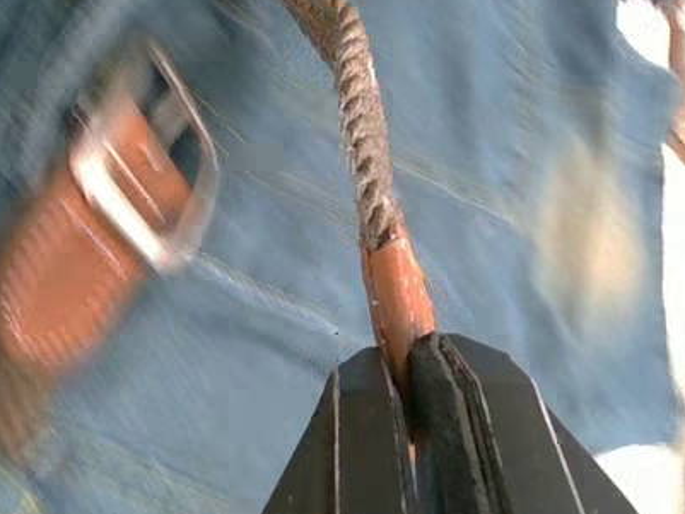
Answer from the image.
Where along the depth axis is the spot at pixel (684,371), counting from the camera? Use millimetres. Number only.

524

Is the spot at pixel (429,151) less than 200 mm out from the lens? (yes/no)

No

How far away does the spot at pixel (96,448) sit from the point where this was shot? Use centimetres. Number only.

15.8

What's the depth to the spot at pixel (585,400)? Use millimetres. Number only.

357

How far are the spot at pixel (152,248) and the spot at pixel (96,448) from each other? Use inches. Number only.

2.0

